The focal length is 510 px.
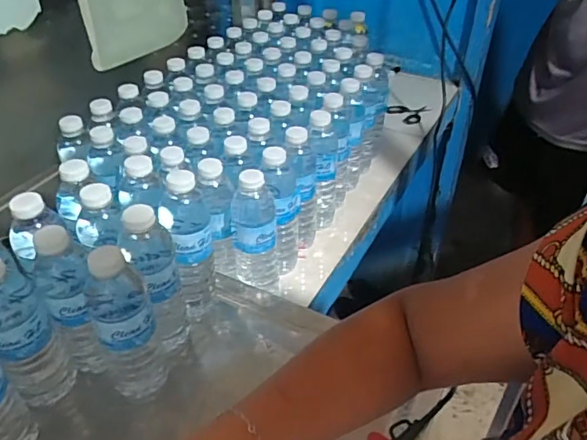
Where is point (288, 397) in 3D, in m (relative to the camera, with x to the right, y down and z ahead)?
(-0.003, 0.127, 0.365)

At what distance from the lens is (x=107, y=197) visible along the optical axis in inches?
21.54

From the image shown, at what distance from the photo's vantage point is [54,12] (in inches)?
38.54

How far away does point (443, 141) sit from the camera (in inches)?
54.66

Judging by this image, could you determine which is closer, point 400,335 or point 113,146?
point 400,335

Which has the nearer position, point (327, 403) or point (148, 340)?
point (327, 403)

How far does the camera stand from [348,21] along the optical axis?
107.2cm

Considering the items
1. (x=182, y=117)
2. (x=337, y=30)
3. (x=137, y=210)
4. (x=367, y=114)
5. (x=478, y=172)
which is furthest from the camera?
(x=478, y=172)

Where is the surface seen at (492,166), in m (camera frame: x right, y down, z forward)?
(0.610, -0.164, 1.569)

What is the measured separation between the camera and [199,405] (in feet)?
2.00

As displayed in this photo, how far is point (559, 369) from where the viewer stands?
0.925 ft

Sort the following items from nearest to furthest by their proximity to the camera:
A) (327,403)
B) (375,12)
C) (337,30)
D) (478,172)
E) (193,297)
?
(327,403)
(193,297)
(337,30)
(375,12)
(478,172)

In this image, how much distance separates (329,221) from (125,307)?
453 millimetres

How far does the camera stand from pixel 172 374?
1.986 feet

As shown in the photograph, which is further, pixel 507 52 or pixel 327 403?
pixel 507 52

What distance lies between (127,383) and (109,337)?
0.259 feet

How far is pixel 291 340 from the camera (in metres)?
0.64

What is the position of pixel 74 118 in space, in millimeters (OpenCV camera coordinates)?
(-318, -148, 745)

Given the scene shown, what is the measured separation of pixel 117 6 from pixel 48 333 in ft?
1.78

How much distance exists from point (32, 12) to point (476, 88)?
1.04 m

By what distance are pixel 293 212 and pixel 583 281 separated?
18.78 inches

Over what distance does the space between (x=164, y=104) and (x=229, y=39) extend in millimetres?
280

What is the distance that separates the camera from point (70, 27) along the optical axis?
1000 mm
